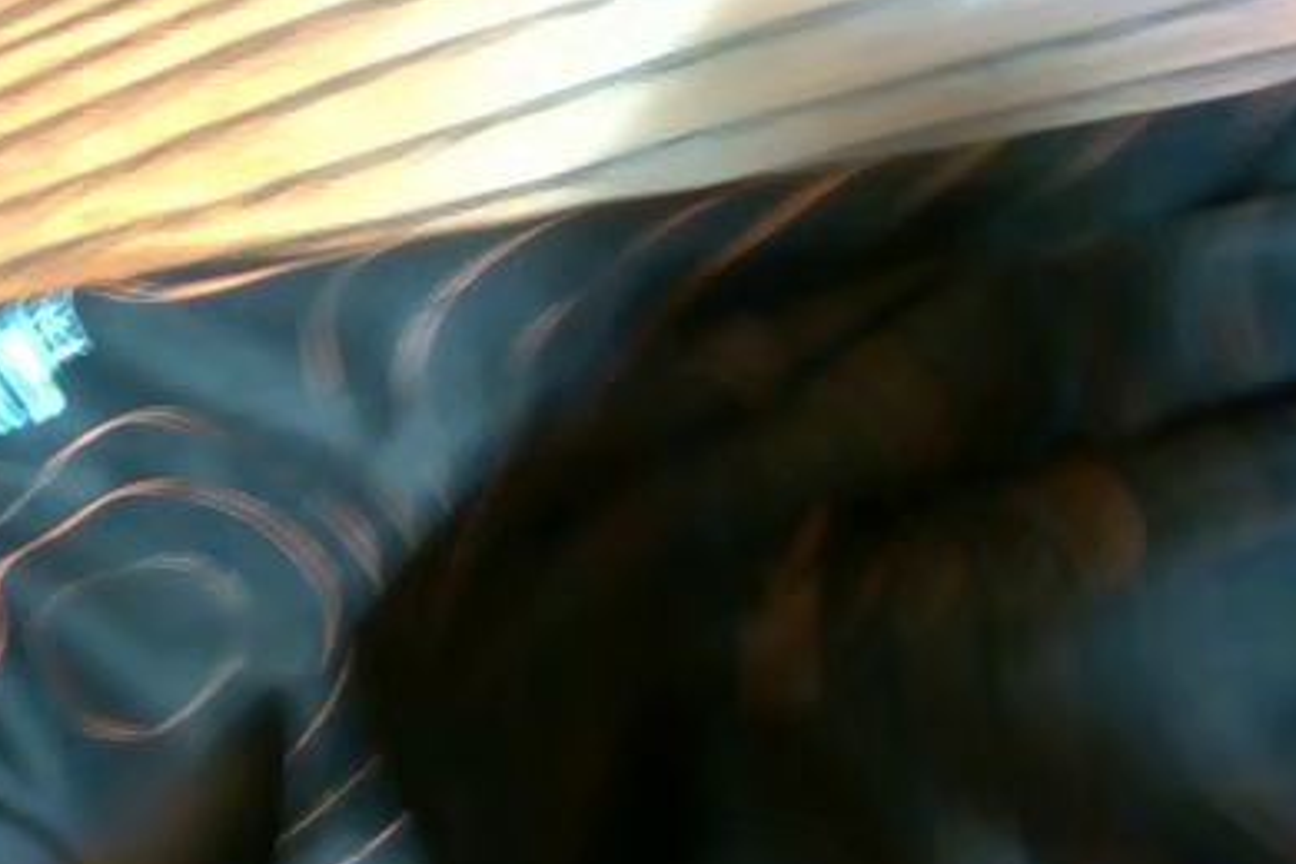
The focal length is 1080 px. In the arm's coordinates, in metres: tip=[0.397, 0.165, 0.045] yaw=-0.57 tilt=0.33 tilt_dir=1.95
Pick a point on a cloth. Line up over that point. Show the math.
Cloth: at (882, 546)
Going straight down, the gripper lands at: (601, 520)
Offset right in the image ≈ 0.036 m
Offset up in the image ≈ 0.000 m
Image right, in the arm's axes = (cos(yaw), sin(yaw)) = (cos(-0.57), sin(-0.57)) = (0.842, -0.540)
Image up, in the arm's axes = (-sin(yaw), cos(yaw)) = (0.540, 0.842)
Move = offset right × image right + offset up × image up = 0.036 × (0.842, -0.540) + 0.000 × (0.540, 0.842) = (0.030, -0.019) m
New position = tip + move = (0.397, 0.165) + (0.030, -0.019) = (0.427, 0.146) m
Length of the move = √(0.030² + (-0.019)²) = 0.036 m
Lined up to begin with (within 0.02 m)? 0.036 ≥ 0.02, so no
